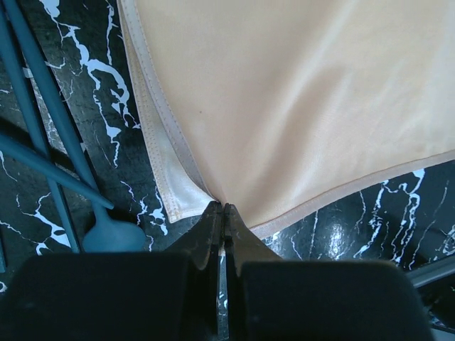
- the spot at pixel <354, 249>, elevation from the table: 0.0cm
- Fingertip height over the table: 5.9cm
